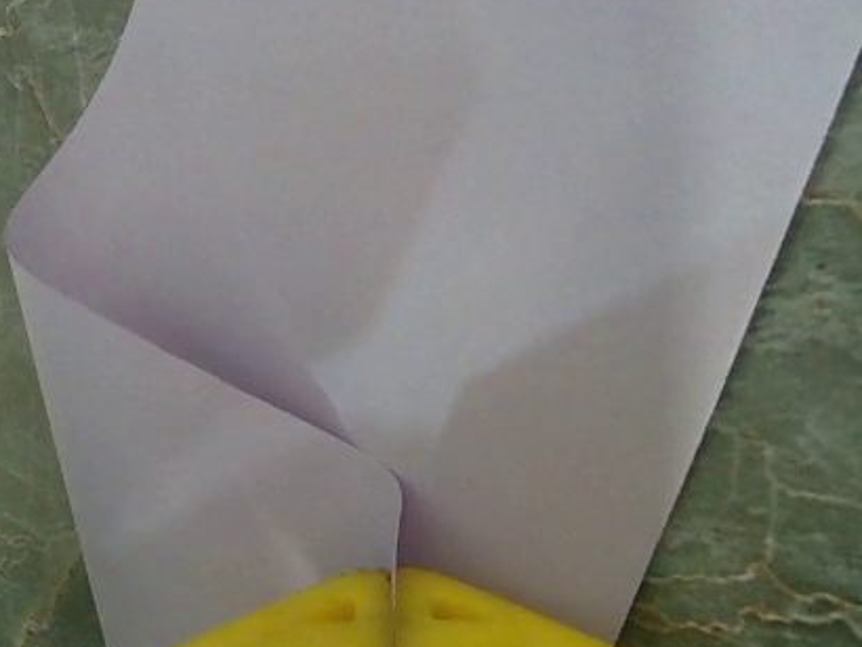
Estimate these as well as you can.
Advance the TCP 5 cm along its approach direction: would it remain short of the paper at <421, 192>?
no
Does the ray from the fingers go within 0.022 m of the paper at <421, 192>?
no
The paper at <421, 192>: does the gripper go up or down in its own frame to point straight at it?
up
